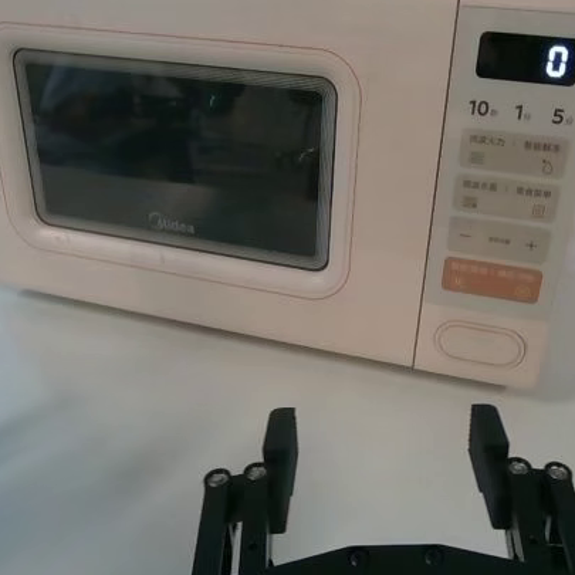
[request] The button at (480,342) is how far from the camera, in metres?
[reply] 0.359 metres, roughly.
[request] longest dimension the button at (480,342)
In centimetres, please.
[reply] 5.7 centimetres.
